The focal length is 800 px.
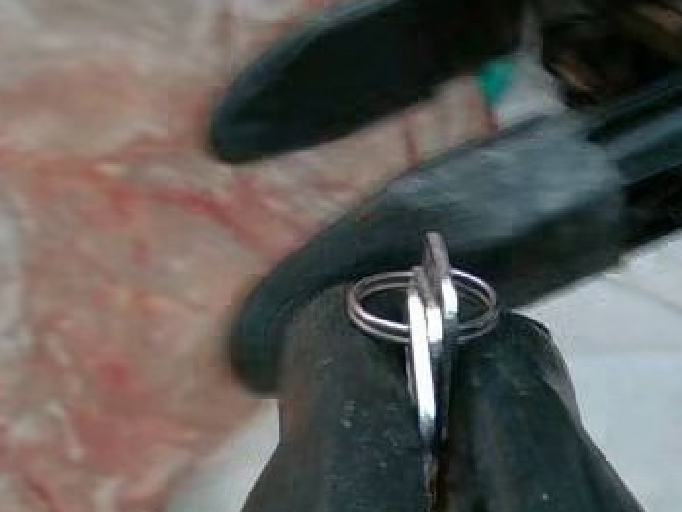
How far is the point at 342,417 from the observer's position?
0.07 metres

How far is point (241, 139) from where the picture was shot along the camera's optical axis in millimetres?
176

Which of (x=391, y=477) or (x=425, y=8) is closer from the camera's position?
(x=391, y=477)

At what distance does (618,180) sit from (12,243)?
2.076ft

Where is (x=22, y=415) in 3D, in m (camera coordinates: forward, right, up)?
(0.708, -0.285, -0.144)

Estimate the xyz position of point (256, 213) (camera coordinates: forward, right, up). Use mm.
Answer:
(834, -87, 42)

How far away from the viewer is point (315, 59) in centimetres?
17.1

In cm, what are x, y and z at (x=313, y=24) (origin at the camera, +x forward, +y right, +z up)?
(17.0, -0.6, 4.8)

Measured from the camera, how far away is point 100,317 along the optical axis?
28.99 inches

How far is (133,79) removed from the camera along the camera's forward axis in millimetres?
704

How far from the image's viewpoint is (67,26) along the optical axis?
65.4 cm

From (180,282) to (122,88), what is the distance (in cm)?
19.6

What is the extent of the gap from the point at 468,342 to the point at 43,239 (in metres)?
0.66

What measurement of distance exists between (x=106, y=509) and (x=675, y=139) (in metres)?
0.79

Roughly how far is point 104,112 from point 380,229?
0.63 meters

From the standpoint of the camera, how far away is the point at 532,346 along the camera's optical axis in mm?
81

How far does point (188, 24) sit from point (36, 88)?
0.504 ft

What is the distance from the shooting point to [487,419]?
0.07m

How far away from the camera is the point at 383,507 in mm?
61
